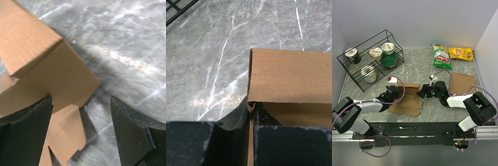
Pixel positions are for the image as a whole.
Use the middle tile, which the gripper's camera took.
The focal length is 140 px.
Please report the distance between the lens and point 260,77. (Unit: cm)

approximately 11.6 centimeters

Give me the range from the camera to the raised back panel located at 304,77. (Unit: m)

approximately 0.117 meters

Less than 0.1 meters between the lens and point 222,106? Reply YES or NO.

NO

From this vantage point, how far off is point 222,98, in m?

approximately 0.196 meters

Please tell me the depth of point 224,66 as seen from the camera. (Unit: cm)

approximately 20.7 centimeters

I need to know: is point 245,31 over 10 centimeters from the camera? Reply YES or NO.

YES

